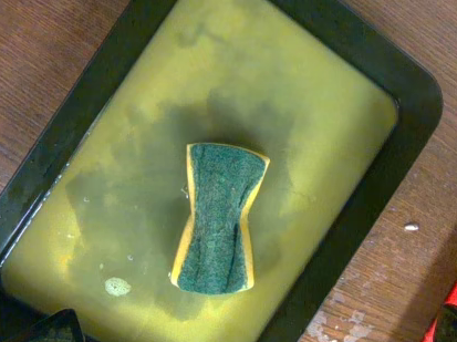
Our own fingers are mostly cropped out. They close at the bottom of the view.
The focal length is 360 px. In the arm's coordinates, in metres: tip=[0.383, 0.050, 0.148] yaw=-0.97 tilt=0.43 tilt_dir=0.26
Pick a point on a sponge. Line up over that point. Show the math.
Sponge: pixel (211, 271)
Going straight down, the gripper lands at: (227, 245)
Offset right in the image: about -0.009 m
Offset up in the image: about -0.015 m
Image right, in the arm's axes = (cos(yaw), sin(yaw)) = (cos(-0.97), sin(-0.97)) = (0.565, -0.825)
Image up, in the arm's axes = (-sin(yaw), cos(yaw)) = (0.825, 0.565)
Move = offset right * image right + offset up * image up = -0.009 * (0.565, -0.825) + (-0.015) * (0.825, 0.565) = (-0.017, -0.001) m
Goal = tip + move = (0.383, 0.050) + (-0.017, -0.001) = (0.366, 0.049) m
Length of the move = sqrt((-0.017)^2 + (-0.001)^2) = 0.017 m
Lined up already (within 0.02 m)? 0.017 < 0.02, so yes
